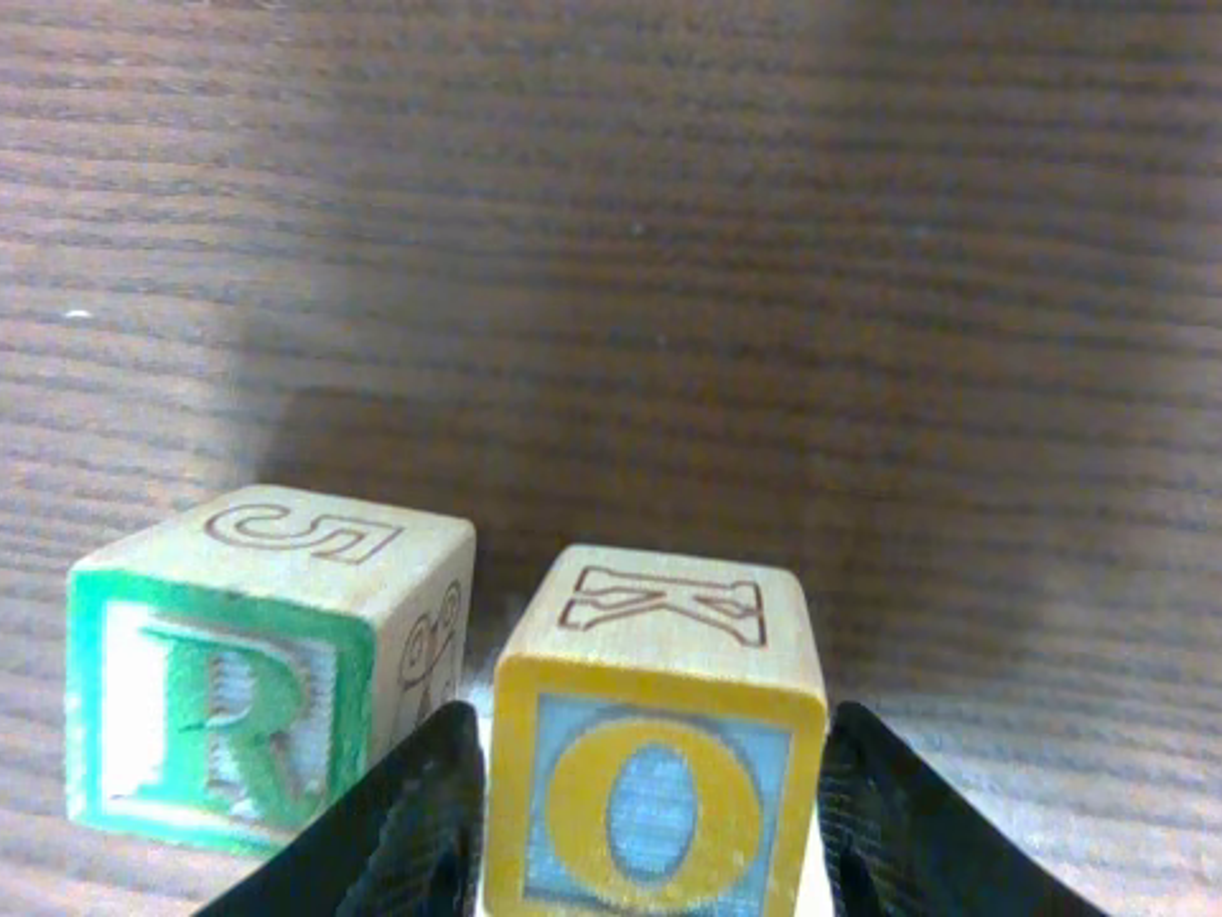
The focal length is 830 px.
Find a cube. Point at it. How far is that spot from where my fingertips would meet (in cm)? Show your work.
Where the fingertips would meet: pixel (633, 752), depth ≈ 9.5 cm
Cube: pixel (266, 635), depth ≈ 7.5 cm
Ahead = object depth − fingertip depth = 7.5 − 9.5 = -2.0 cm
Right of the fingertips ≈ -3.3 cm
Down from the fingertips ≈ -1.8 cm
Total distance = √(ahead² + right² + down²) = √((-2.0)² + (-3.3)² + (-1.8)²) = 4.3 cm
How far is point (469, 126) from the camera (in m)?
0.092
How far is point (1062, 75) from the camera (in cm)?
8.5
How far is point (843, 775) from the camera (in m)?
0.075
